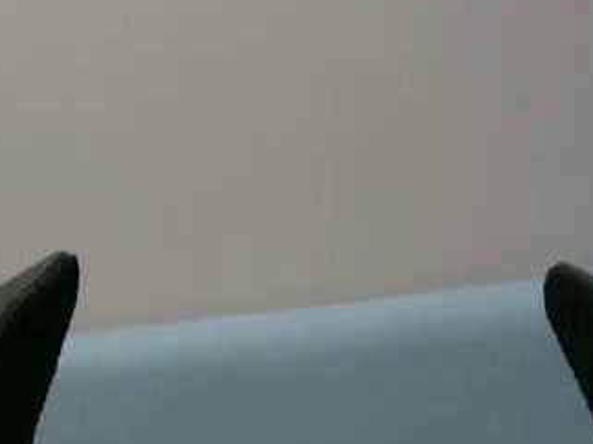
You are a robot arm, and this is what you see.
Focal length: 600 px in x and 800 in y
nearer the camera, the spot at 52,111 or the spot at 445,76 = the spot at 445,76
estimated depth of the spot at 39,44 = 612 millimetres
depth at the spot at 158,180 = 591 millimetres
